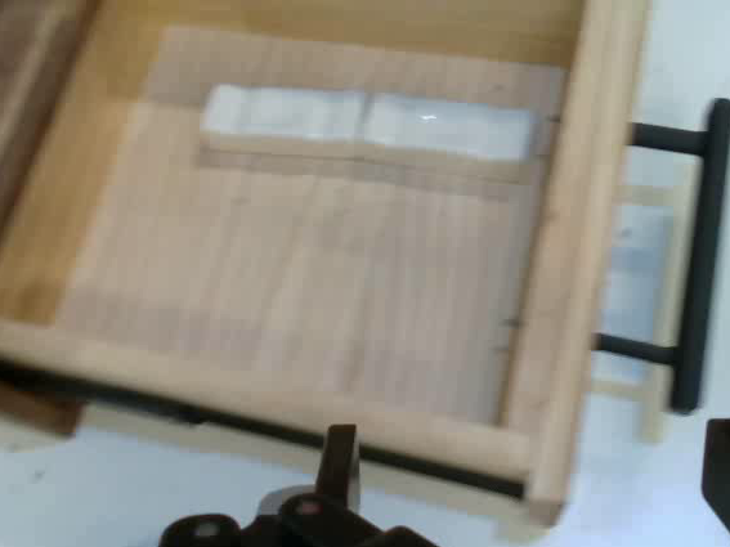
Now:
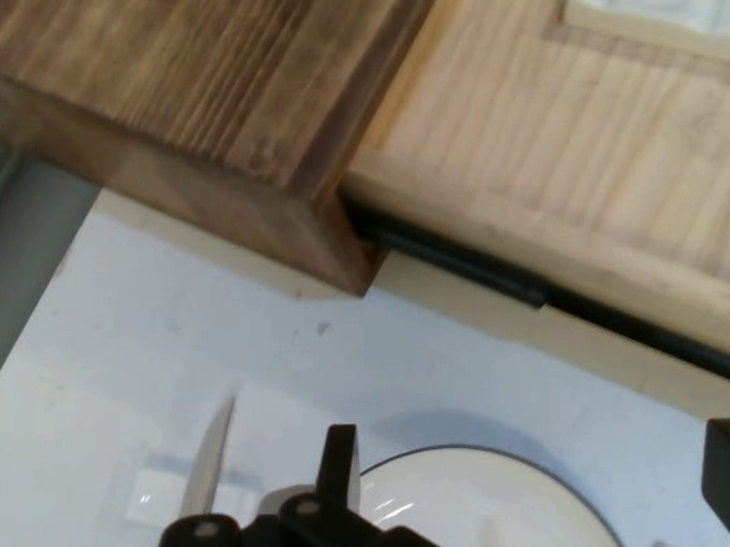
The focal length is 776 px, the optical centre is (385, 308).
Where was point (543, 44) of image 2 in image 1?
[196, 171]
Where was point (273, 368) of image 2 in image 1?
out of view
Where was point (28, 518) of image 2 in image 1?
out of view
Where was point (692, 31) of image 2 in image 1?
[310, 141]
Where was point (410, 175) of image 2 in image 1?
[28, 338]
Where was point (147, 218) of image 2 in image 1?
out of view
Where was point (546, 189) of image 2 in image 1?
[212, 306]
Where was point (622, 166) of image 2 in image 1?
[275, 272]
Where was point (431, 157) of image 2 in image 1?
[109, 295]
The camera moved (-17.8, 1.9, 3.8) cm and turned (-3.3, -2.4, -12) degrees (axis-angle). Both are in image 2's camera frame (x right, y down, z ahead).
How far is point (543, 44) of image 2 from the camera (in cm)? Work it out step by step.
In image 1: (196, 171)
Lens distortion: small
Corrected for the turn = (196, 171) rotated by (3.3, 2.4, 12) degrees = (265, 93)
Parallax in x = 265 − 543 = -278 px
Pixels from centre = 265 − 385 = -120 px
Depth = (focal length × move right − pixels from centre × move ahead) ÷ parallax = (776 × (-17.8) − (-120) × 3.8) ÷ (-278) = (-13812.8 − (-456)) ÷ (-278) = -13356.8 ÷ (-278) = 48.0 cm
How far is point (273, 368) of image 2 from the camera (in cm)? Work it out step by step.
In image 1: out of view, so can't triangulate
Depth by eye ≈ 47.2 cm
